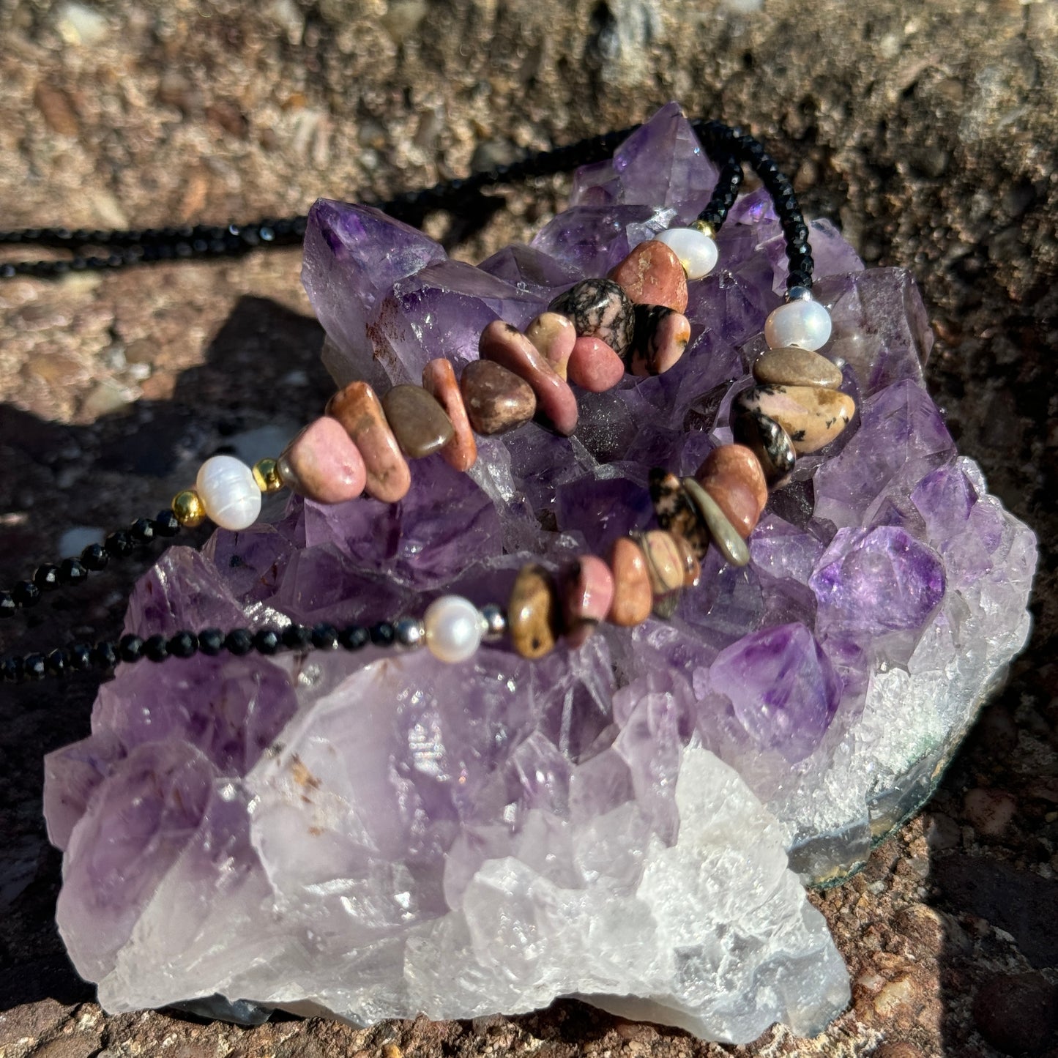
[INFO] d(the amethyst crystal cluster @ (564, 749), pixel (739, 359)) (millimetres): 44
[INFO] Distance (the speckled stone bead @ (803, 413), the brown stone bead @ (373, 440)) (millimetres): 38
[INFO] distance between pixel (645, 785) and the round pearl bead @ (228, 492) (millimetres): 43
